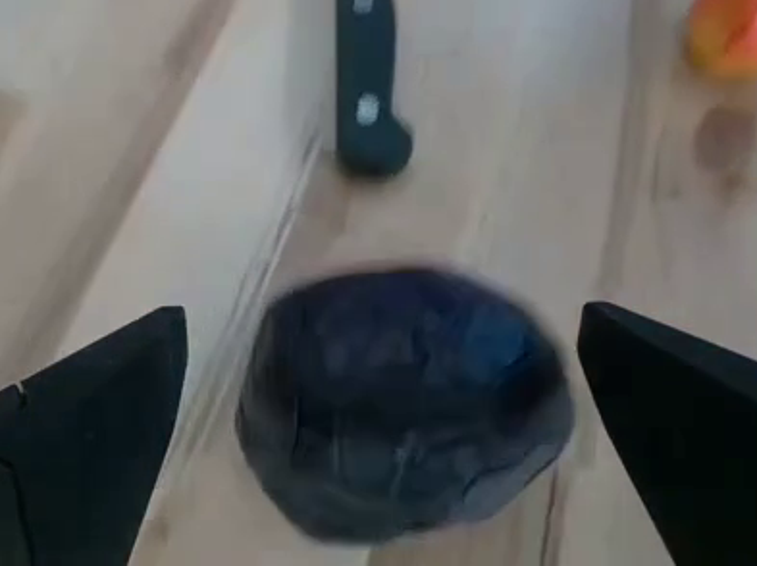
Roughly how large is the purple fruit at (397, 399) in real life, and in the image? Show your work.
True size ≈ 5.9 cm
Endpoints: (237, 436), (560, 363)
Size in the image = √((560 − 237)² + (436 − 363)²) = 331 px
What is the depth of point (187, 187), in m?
0.175
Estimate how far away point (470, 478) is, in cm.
10.0
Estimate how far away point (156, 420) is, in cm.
9.2
